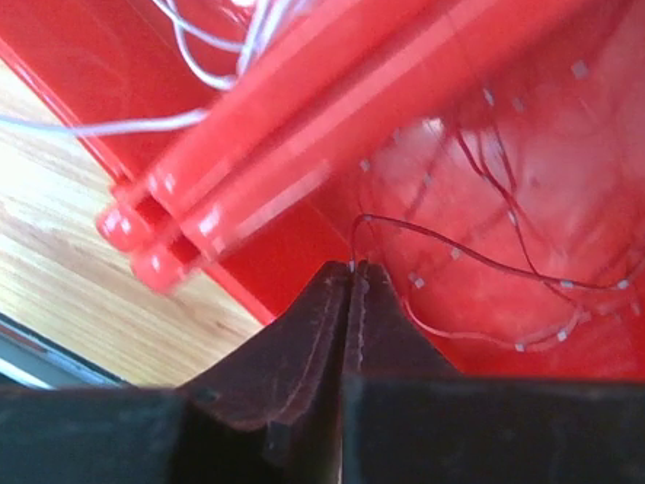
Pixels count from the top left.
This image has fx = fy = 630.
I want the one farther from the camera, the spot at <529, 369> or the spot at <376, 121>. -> The spot at <529, 369>
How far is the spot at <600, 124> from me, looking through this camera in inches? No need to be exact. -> About 6 in
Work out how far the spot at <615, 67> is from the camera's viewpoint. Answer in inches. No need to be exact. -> About 6 in
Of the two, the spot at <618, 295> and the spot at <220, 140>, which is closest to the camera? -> The spot at <220, 140>
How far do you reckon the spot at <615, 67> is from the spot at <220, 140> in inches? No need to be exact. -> About 4 in
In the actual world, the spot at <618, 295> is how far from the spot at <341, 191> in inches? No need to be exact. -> About 4 in
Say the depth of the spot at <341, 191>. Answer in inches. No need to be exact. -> About 8 in
